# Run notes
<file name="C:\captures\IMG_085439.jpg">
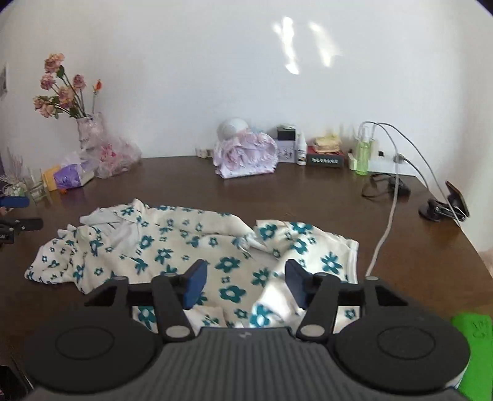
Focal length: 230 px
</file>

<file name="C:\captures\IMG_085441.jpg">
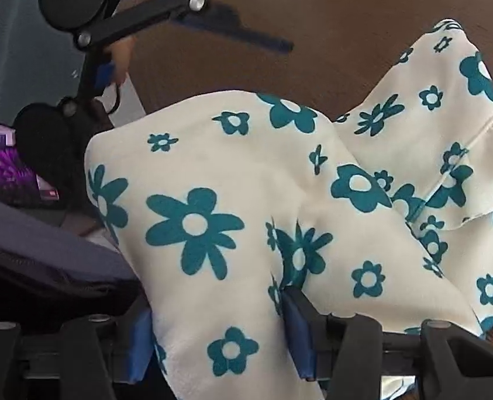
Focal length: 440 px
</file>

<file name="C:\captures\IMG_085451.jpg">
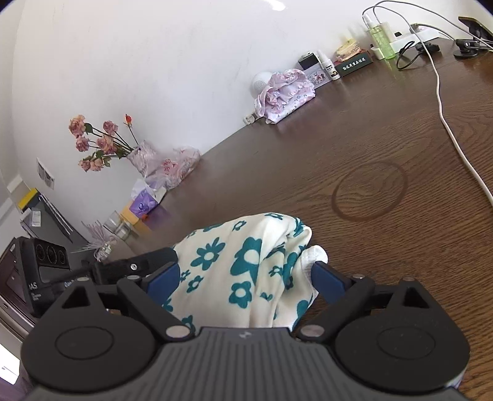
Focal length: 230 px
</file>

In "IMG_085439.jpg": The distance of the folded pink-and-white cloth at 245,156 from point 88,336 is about 55.3 centimeters.
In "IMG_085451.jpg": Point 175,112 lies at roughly 88.0 centimeters from the camera.
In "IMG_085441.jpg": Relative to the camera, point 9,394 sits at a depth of 6.1 centimeters.
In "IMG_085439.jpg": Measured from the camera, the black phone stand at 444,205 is 34.1 centimeters away.
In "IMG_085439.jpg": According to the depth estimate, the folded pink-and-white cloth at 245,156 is 57.0 centimeters from the camera.
